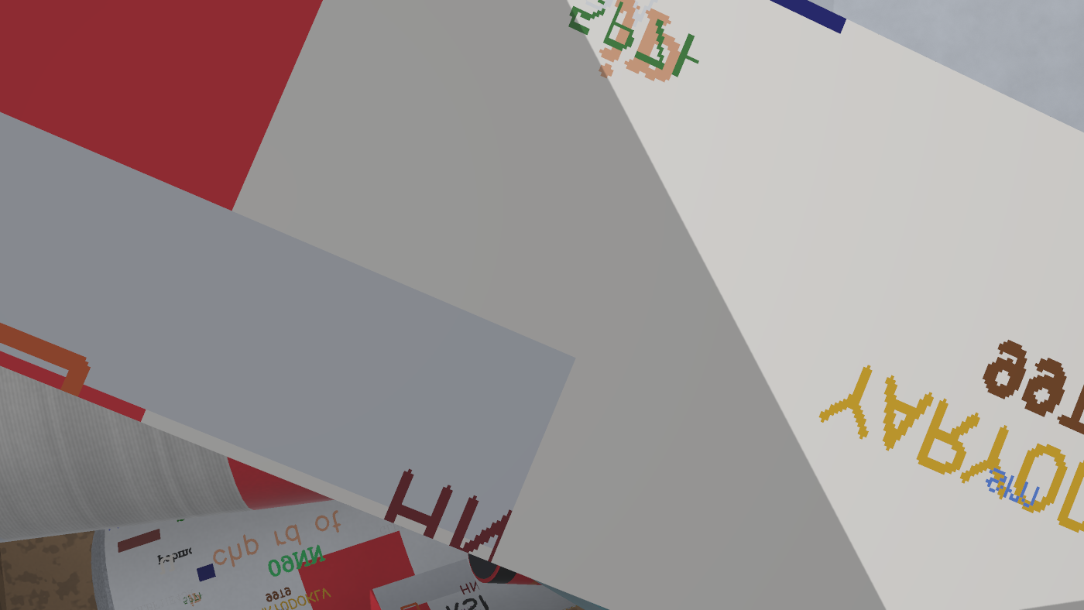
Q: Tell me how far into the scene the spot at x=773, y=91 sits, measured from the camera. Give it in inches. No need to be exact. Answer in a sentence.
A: The z-distance from the camera to the spot at x=773, y=91 is 7 in.
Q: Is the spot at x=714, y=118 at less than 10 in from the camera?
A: Yes.
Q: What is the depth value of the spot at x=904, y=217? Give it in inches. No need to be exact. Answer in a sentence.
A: The scene depth at the spot at x=904, y=217 is 7 in.
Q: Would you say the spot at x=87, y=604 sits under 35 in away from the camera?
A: Yes.
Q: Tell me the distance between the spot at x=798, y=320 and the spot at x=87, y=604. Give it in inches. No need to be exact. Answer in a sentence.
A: The vector from the spot at x=798, y=320 to the spot at x=87, y=604 has a length of 13 in.
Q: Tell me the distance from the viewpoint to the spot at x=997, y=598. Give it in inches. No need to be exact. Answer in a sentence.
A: The spot at x=997, y=598 appears at a camera distance of 7 in.
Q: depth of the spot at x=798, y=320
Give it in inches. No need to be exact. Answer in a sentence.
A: The range from the camera to the spot at x=798, y=320 is 7 in.
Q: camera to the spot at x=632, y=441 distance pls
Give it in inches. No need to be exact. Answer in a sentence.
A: From the viewpoint of this photo, the spot at x=632, y=441 is 7 in away.
